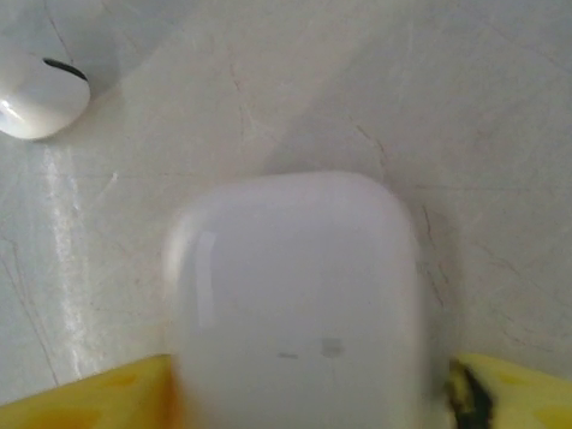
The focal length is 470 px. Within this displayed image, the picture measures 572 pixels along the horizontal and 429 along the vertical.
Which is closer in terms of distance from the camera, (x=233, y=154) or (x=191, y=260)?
(x=191, y=260)

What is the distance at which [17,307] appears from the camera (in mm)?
104

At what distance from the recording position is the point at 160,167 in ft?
0.332

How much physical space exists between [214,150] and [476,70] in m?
0.057

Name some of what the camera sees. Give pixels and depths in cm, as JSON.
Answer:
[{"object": "single white earbud", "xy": [15, 90], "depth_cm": 9.0}, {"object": "glossy white pebble-shaped plastic case", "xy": [292, 297], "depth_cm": 7.5}, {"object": "white charging case", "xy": [297, 327], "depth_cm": 7.5}]

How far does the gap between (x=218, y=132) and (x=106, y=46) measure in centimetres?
3.1

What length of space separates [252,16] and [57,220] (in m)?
0.061

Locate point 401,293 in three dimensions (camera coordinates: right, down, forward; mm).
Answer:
(20, 13, 80)

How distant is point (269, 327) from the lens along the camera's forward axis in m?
0.076

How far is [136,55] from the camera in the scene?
0.102m

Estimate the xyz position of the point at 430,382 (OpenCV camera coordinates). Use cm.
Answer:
(2.9, 3.4, 9.4)

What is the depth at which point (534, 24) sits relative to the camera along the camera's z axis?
0.303 ft

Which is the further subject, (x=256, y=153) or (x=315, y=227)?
(x=256, y=153)

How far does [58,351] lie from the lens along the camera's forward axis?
10.3cm

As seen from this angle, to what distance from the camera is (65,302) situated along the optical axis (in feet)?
0.339

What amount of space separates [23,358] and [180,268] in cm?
5.0

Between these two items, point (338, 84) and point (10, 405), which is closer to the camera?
point (10, 405)

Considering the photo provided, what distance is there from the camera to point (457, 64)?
0.309 ft
